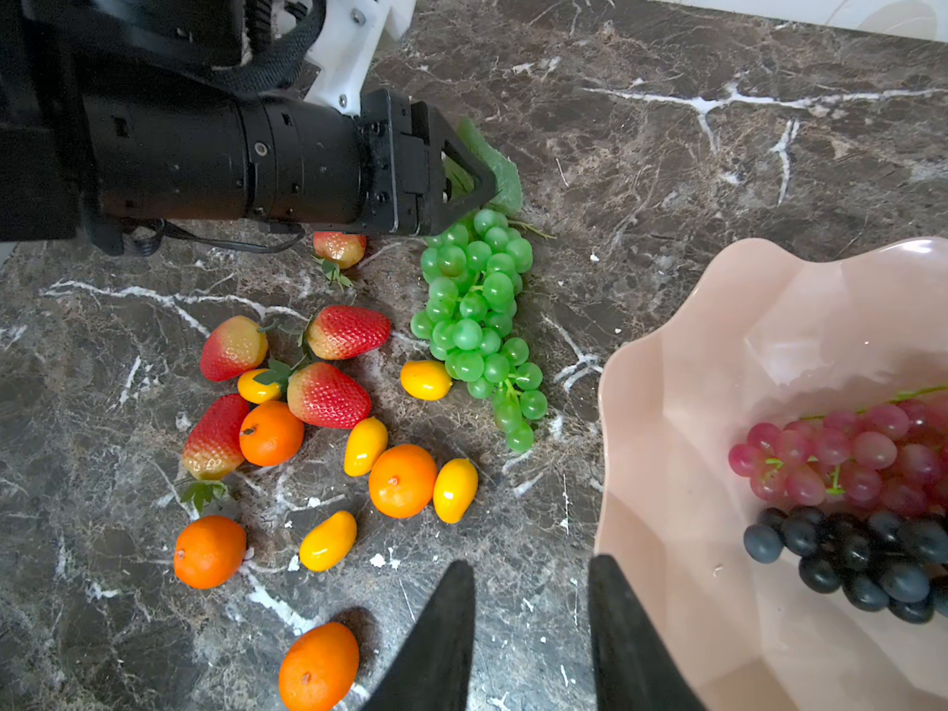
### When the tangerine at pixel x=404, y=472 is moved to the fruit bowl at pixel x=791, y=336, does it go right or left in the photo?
right

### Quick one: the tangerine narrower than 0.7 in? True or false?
false

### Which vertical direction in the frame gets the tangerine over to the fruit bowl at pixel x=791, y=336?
up

